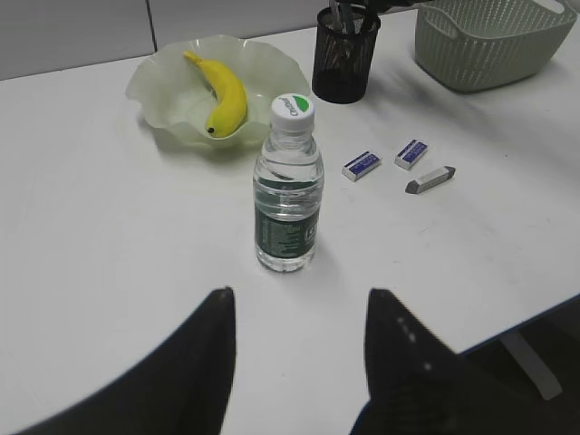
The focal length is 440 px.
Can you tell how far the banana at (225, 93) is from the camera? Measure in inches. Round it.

22 inches

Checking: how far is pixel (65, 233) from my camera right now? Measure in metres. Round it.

0.44 metres

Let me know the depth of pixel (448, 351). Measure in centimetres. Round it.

9 centimetres

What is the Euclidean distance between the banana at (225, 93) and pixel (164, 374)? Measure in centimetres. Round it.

51 centimetres

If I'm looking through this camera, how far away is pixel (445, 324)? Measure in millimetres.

393 millimetres

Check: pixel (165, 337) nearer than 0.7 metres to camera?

Yes

